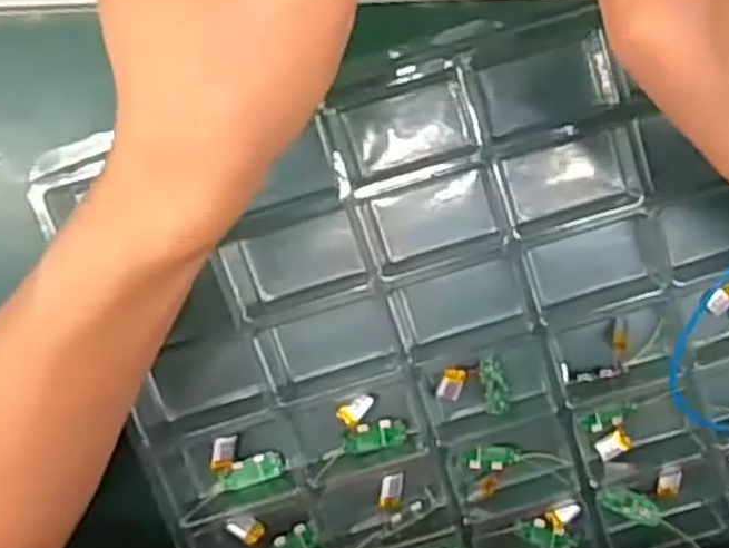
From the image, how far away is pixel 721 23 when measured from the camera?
192 mm

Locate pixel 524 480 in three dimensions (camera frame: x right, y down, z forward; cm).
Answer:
(7.3, 9.3, 38.5)

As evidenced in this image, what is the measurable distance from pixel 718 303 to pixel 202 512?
0.805 feet

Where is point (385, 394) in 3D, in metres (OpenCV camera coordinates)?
(0.011, 0.054, 0.393)

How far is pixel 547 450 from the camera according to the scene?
0.39 metres

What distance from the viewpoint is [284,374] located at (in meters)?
0.40

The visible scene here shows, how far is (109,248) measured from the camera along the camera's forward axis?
0.25m

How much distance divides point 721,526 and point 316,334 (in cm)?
19.8

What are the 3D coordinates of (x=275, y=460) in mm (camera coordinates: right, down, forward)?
(-37, 83, 400)

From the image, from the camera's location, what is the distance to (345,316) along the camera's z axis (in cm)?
39.0

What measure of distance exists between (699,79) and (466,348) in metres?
0.20

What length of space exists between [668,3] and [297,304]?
0.23m

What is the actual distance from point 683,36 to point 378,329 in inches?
8.55

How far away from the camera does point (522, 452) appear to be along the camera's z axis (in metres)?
0.39

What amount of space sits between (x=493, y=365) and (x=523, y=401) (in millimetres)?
23

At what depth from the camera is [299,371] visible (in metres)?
0.40

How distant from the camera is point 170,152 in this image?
0.23 metres

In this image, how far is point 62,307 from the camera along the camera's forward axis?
0.27 m
